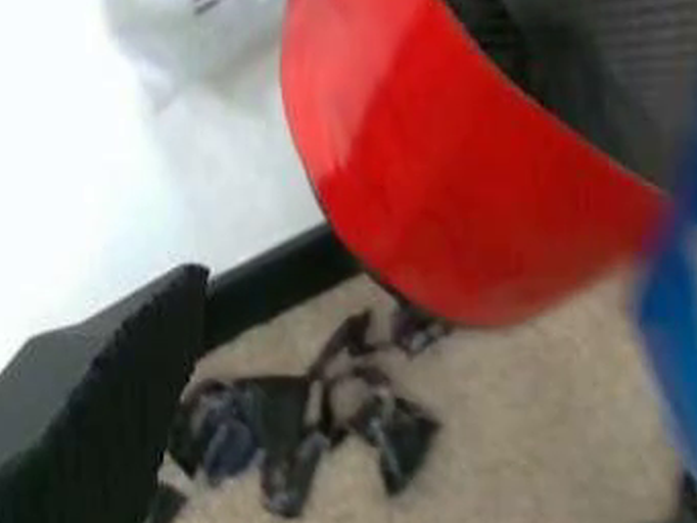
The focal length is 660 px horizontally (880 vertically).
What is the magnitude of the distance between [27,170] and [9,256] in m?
0.05

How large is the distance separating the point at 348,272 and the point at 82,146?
0.22 m

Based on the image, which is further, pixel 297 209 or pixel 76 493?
pixel 297 209

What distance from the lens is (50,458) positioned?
0.08 meters

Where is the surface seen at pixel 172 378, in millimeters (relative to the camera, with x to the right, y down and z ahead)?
(-30, 15, 117)

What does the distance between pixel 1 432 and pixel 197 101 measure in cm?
39.6

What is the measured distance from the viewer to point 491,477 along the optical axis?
0.45m

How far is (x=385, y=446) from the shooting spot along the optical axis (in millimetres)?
469

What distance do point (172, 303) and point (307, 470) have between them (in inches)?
14.27

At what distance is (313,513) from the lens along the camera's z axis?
445 mm

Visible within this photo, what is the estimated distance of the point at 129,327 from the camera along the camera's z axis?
10.3cm

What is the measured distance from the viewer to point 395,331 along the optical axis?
0.53m

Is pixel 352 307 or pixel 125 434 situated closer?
pixel 125 434

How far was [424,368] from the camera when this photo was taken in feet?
1.65

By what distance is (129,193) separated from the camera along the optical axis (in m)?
0.47

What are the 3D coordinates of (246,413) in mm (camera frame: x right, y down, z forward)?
(-74, 85, 500)

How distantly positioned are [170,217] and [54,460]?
0.42 meters

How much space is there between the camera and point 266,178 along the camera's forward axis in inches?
20.01

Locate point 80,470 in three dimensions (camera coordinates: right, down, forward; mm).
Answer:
(-34, 21, 89)

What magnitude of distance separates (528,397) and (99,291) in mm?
315

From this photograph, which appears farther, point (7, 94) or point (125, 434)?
point (7, 94)
